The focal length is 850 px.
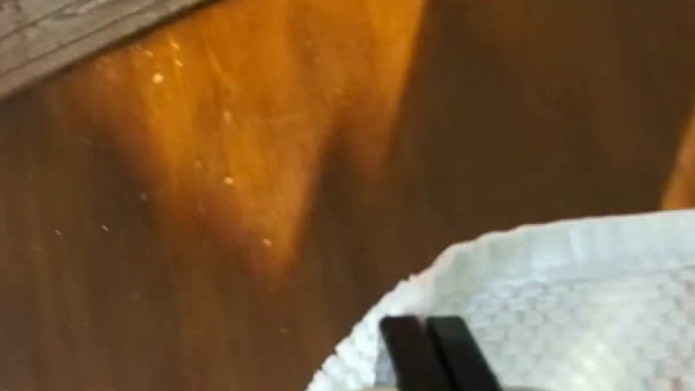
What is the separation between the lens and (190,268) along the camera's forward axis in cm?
29.8

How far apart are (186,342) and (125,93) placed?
9.5 centimetres

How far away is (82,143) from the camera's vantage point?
0.322m

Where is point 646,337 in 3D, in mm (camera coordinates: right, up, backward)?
(73, -35, -213)

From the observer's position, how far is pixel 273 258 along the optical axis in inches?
11.19

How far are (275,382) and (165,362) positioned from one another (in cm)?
4.6

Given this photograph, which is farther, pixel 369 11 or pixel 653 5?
pixel 369 11

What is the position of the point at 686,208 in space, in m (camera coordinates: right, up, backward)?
(0.088, -0.004, -0.233)

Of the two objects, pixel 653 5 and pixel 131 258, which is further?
pixel 131 258

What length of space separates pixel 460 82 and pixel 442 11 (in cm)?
2.2

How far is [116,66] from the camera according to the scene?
1.041 ft

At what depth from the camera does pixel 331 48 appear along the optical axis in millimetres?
280

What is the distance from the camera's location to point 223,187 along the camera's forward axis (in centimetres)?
29.4

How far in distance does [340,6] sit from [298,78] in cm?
2.6

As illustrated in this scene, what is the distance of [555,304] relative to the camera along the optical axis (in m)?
0.217

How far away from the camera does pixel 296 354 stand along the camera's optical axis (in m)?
0.279

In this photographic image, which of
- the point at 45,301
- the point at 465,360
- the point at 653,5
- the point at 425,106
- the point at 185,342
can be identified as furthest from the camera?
the point at 45,301

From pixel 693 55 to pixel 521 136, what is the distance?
47mm

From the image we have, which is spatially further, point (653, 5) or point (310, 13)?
point (310, 13)

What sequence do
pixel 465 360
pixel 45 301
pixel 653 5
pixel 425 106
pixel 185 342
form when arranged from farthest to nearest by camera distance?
1. pixel 45 301
2. pixel 185 342
3. pixel 425 106
4. pixel 653 5
5. pixel 465 360

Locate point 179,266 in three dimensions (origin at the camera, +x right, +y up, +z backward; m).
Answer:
(-0.060, -0.025, -0.300)

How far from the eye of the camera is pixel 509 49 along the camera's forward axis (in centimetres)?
25.5
